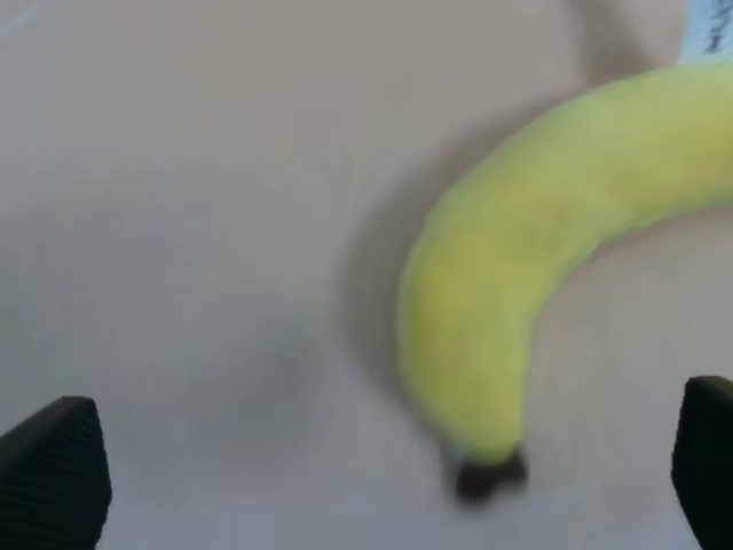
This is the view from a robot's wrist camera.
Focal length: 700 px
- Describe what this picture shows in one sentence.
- A yellow toy-like banana with a dark tip lies on a pale surface, with two dark gripper fingers showing at the lower corners.
- Does point [373, 486] lie farther from the camera than the banana located at [538, 264]? Answer in JSON.
- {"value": true}
- Length of the straight line joining the banana located at [538, 264] and point [154, 314]? Report lengths in millimetres. Answer in JSON.
- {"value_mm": 141}
- Where along the depth axis is point [627, 267], counting from the camera? Report lengths in millimetres. Answer in JSON.
- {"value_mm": 239}
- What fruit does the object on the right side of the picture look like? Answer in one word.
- Banana
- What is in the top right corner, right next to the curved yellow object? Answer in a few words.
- A pale tag with dark marks
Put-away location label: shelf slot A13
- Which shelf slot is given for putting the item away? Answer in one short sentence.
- The item goes in shelf slot A13.
